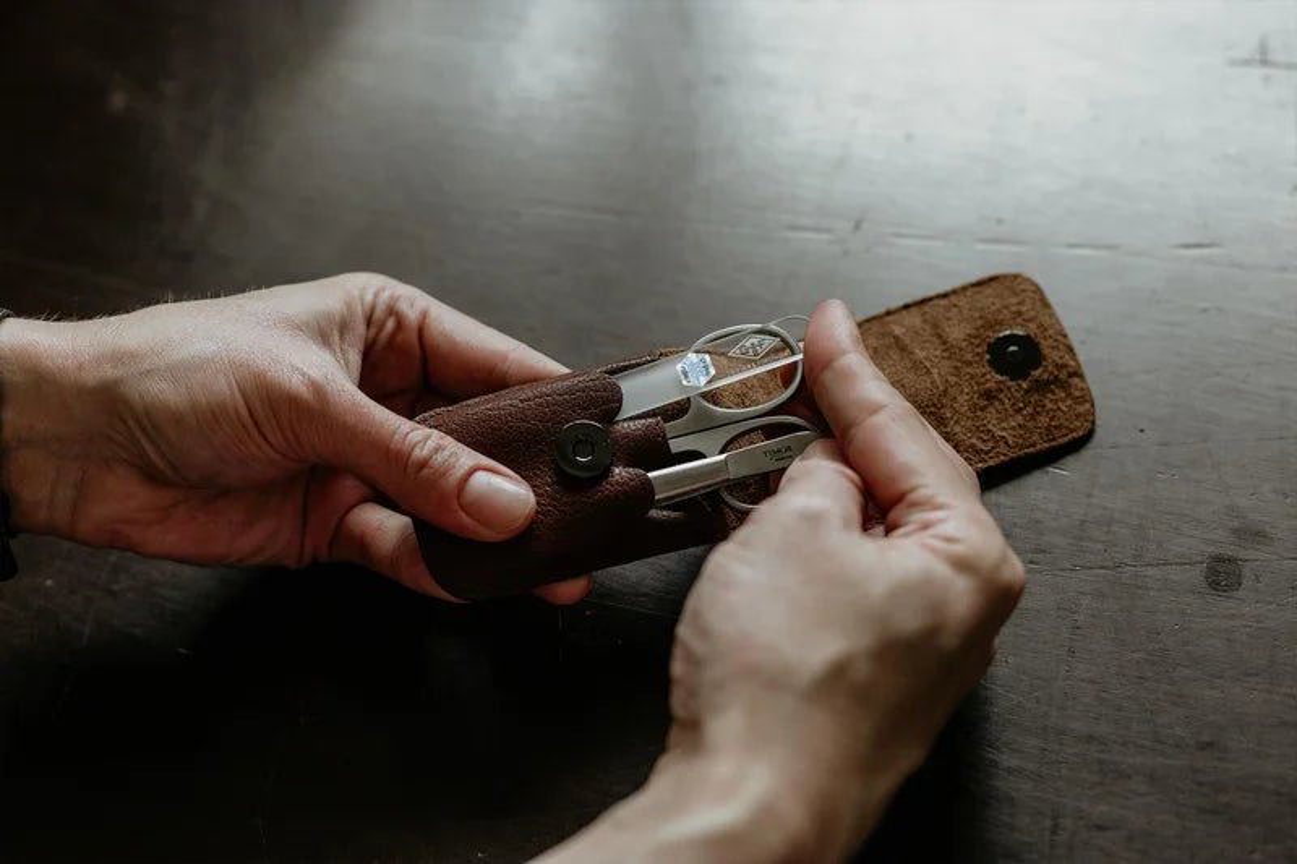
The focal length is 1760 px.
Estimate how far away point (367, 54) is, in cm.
64.2
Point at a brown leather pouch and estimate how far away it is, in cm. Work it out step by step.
Position in the image: (615, 517)
Opposite edges: (420, 527), (1072, 352)
Span in the image = sqrt((1072 - 420)^2 + (527 - 352)^2) = 675 px
True span ≈ 19.0 cm
Distance = focal length * true span / span in the image = 1760 * 19.0 / 675 = 49.5 cm
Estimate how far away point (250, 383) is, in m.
0.501
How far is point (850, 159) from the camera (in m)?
0.593
